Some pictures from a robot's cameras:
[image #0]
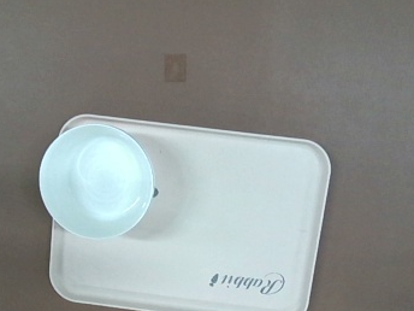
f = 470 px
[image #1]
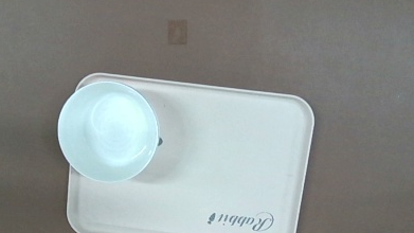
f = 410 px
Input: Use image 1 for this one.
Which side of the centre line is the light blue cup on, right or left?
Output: Left.
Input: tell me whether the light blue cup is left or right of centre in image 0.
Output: Left.
